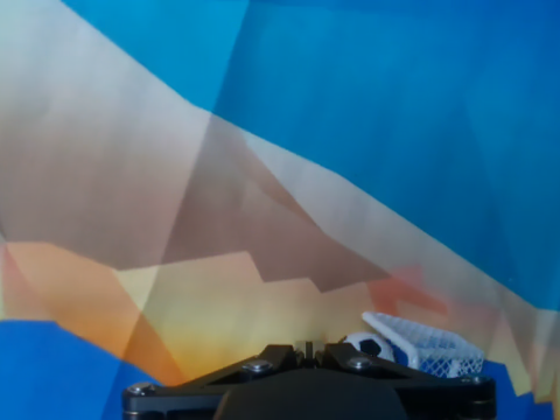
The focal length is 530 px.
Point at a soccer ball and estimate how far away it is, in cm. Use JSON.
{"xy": [375, 345], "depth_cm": 25.2}
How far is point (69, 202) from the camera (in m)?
0.225
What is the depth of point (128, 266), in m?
0.234
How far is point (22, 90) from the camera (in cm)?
21.7
